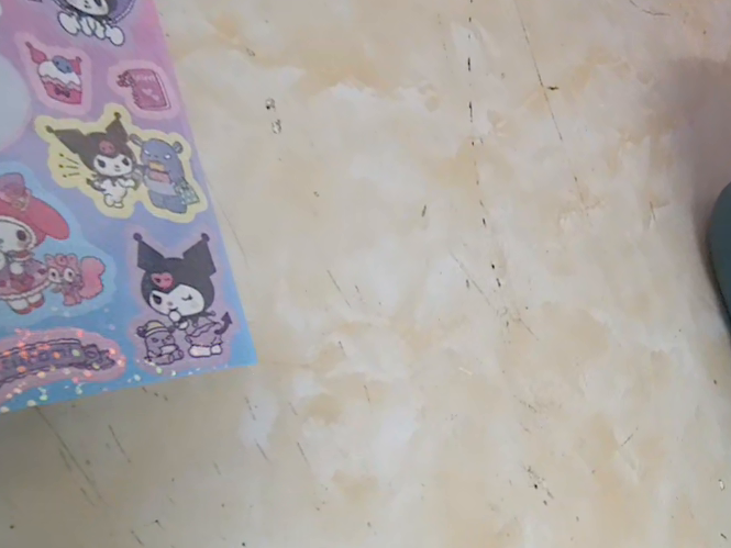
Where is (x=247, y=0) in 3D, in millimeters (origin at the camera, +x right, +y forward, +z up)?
(-27, 205, 64)

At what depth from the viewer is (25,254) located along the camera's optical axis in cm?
15.3

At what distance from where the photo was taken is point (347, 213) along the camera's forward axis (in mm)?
200

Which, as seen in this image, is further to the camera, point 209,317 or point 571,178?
point 571,178

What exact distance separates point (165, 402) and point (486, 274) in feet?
0.335

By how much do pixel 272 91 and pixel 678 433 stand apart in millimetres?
176

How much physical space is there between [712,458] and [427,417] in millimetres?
139

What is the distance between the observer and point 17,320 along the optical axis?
14.8 cm

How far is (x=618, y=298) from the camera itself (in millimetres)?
257

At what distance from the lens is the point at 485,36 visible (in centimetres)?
25.9

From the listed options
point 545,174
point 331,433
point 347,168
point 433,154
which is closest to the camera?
point 331,433

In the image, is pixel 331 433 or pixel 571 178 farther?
pixel 571 178

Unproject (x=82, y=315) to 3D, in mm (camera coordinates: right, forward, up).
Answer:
(-51, 154, -8)

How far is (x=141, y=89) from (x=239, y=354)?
2.28 inches

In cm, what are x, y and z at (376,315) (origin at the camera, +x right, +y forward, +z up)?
(0.4, 19.5, -1.0)

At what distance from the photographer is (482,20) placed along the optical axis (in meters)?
0.261

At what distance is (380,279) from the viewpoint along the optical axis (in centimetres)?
19.9

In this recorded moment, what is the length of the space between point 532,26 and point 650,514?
0.172 metres

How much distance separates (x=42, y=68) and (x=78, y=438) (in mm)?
70

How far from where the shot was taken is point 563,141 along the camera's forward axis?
0.876 ft

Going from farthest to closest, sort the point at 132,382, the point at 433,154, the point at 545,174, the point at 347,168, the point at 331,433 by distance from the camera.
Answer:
the point at 545,174 > the point at 433,154 > the point at 347,168 > the point at 331,433 > the point at 132,382

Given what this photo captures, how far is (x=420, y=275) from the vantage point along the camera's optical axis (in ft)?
0.680

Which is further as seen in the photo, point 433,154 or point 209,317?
point 433,154
